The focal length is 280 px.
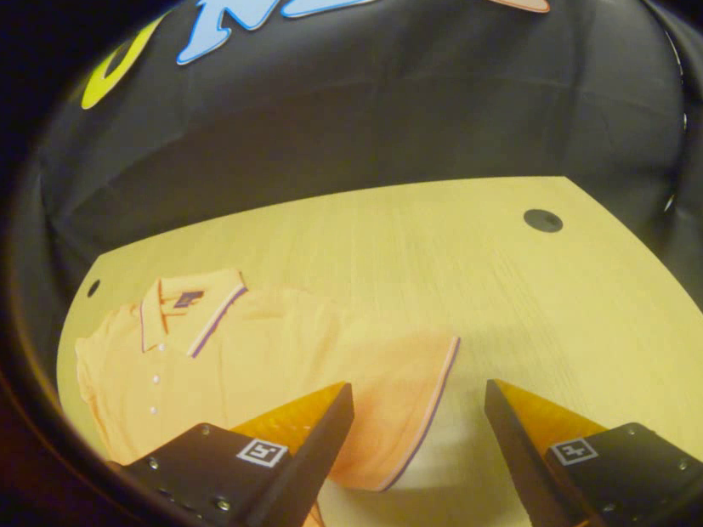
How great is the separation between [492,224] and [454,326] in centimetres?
16.4

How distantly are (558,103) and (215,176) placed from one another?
1.892 feet

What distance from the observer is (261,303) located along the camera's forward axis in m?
0.262

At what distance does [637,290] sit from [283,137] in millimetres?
506

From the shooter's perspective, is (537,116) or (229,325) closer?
(229,325)

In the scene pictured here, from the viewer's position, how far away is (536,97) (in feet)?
0.894

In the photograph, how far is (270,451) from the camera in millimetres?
70

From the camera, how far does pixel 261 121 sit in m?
0.337

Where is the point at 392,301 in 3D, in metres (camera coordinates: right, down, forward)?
(0.035, 0.037, 0.233)

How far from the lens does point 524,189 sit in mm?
338

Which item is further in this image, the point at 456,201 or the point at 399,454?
the point at 456,201

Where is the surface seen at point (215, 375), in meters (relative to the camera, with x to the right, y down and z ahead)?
(-0.125, 0.104, 0.196)

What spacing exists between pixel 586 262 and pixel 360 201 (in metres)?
0.306

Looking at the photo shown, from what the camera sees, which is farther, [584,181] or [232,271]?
[584,181]

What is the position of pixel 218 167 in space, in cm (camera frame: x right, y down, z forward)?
(-23.0, -17.3, 38.3)

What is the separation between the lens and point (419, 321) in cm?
21.1

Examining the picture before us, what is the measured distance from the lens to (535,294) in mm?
201

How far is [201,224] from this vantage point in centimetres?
43.2

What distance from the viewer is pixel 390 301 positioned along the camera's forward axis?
234 millimetres

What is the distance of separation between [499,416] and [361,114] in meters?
0.403

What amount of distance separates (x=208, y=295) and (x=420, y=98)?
15.38 inches
